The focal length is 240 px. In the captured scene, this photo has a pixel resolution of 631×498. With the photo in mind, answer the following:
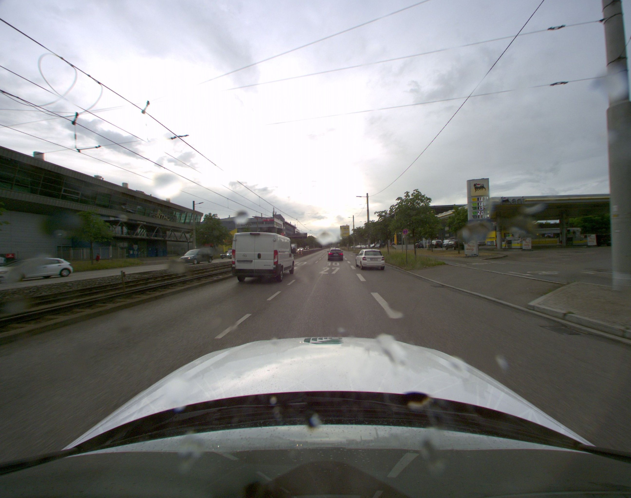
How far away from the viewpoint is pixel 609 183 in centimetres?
640

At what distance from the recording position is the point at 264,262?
948 cm

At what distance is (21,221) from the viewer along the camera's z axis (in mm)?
36964

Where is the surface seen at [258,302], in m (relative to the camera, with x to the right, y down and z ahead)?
(-1.76, 1.56, 6.78)

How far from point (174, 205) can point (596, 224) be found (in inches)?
3734

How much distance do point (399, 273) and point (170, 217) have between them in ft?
237

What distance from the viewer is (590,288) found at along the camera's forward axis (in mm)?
6710

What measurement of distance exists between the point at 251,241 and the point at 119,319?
16.4 feet

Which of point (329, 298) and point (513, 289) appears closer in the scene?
point (329, 298)

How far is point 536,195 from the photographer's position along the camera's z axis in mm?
25895

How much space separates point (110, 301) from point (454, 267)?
17.2 meters

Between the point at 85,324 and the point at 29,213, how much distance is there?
2118 inches

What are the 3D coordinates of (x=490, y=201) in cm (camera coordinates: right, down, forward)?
(1880, -500, 2606)

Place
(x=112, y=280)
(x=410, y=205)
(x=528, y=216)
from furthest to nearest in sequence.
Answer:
(x=528, y=216) > (x=410, y=205) > (x=112, y=280)

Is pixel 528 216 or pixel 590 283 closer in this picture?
pixel 590 283

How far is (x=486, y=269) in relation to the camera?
42.1 ft

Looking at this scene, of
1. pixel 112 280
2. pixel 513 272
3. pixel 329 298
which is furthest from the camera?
pixel 112 280

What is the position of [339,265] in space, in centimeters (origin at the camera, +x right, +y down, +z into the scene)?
(165, 150, 1957)

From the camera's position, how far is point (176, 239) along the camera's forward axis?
219 ft

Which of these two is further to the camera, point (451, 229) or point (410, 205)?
point (451, 229)

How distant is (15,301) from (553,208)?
154 ft

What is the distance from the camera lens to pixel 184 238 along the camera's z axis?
71.1m

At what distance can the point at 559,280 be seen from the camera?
8706 millimetres
